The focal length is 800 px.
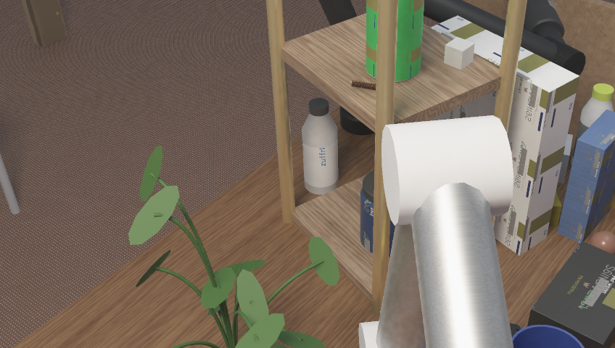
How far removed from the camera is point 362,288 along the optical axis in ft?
3.594

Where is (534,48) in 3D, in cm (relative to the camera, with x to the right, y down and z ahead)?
(35.2, -19.4, 124.7)

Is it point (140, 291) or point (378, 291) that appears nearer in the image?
point (378, 291)

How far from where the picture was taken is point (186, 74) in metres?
3.165

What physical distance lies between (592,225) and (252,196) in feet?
1.687

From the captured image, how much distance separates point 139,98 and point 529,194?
2.199 metres

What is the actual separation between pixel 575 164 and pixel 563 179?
0.564 ft

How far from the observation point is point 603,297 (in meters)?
1.002

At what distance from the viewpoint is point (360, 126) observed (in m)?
1.372

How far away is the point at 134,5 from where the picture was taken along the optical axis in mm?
3643

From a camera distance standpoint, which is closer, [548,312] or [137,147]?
[548,312]

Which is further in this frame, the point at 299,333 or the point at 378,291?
the point at 378,291

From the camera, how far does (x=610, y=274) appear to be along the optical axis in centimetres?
103.2

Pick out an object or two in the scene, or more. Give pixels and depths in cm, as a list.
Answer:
- box (590,180): 109.3 cm
- ball (604,241): 111.3 cm

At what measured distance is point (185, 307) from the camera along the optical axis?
1.096 m

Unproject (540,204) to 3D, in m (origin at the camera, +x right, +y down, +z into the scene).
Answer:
(0.322, 0.043, 1.108)

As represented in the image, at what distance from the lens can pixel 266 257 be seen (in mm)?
1164

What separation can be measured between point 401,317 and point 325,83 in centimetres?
37.8
